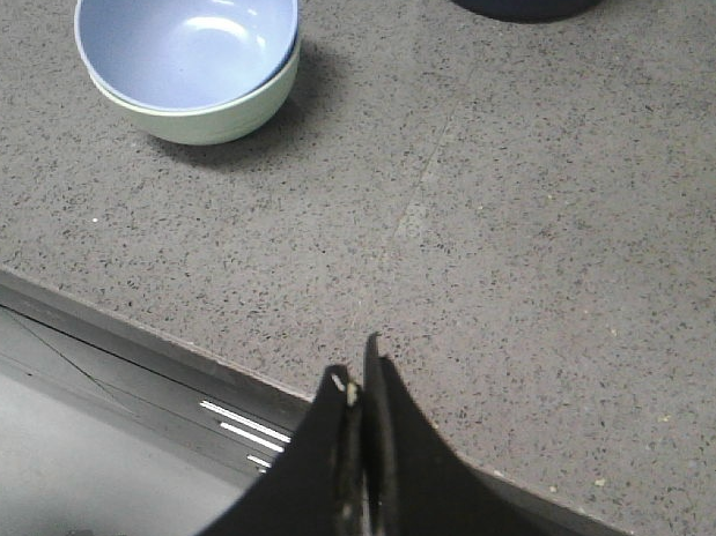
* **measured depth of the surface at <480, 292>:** 32.3 centimetres
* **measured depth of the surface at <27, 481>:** 112.8 centimetres
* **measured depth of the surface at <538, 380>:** 29.7 centimetres
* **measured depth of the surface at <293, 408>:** 31.9 centimetres
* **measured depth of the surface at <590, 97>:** 39.7 centimetres
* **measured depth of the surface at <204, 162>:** 37.5 centimetres
